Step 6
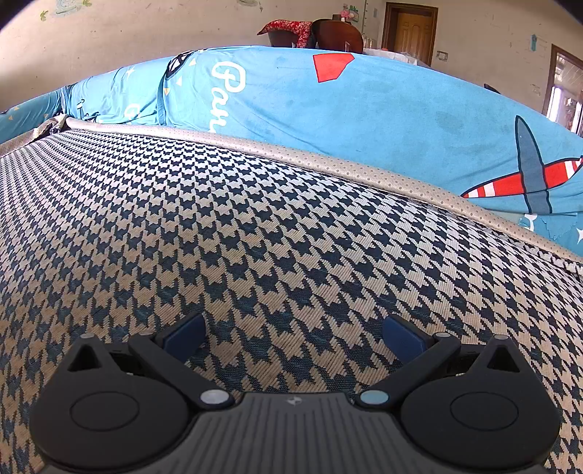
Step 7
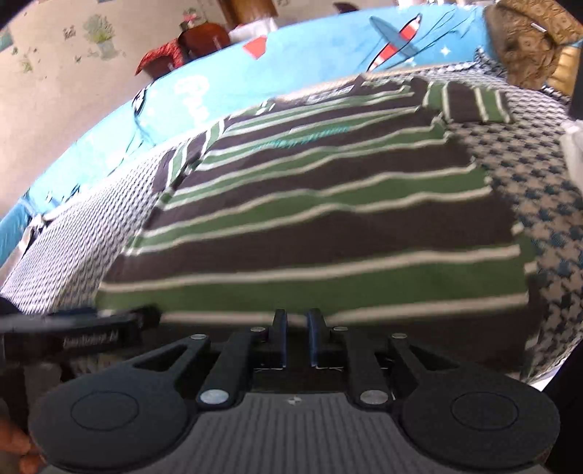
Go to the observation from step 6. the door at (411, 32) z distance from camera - 276.4cm
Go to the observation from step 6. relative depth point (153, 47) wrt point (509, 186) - 83.1cm
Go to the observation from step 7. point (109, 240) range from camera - 35.6cm
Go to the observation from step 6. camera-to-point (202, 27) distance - 120.0cm
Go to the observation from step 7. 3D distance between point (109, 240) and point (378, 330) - 40.6cm
